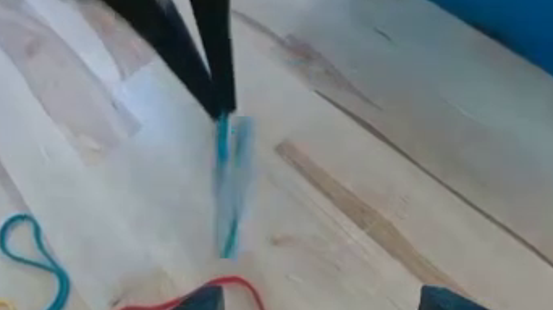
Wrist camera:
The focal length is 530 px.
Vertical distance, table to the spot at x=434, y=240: 0 mm.
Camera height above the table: 229 mm.
